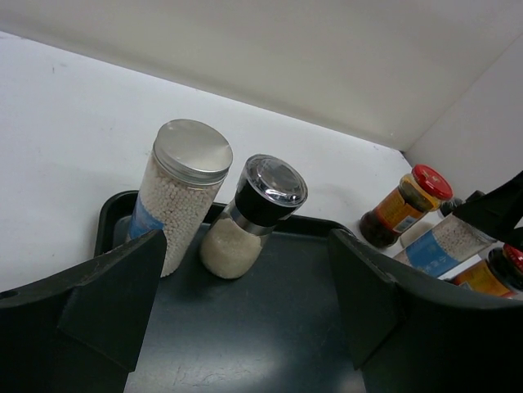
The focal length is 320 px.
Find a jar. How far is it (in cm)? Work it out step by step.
Position in the image: (191, 155)
Edge pixels: (142, 180), (206, 211)
Size in pixels = √((206 - 142)² + (211 - 180)²) = 71 px
Real size ≈ 5.4 cm
Depth = focal length · real size / size in pixels = 320 · 5.4 / 71 = 24.3 cm
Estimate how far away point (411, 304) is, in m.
0.07
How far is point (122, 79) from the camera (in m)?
0.51
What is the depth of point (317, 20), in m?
0.58
